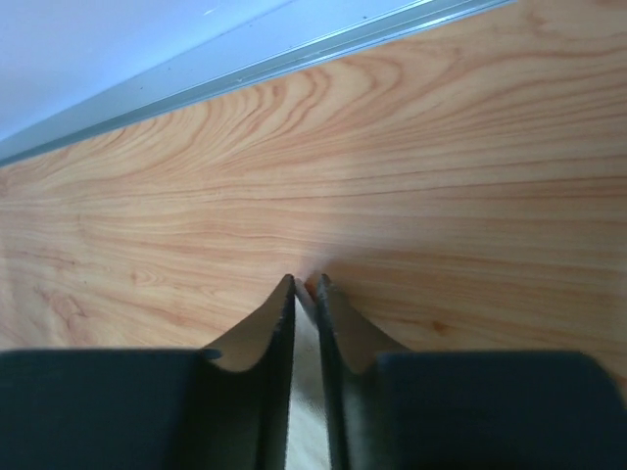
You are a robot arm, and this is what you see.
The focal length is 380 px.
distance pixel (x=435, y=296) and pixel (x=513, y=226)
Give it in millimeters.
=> 33 millimeters
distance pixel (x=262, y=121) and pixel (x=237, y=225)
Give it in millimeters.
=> 50 millimeters
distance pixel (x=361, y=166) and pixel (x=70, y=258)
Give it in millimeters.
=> 294 millimeters
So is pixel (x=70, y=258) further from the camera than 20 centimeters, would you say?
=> Yes
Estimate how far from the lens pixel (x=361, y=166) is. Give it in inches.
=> 5.4 inches
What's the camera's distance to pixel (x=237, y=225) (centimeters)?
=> 18.3 centimeters
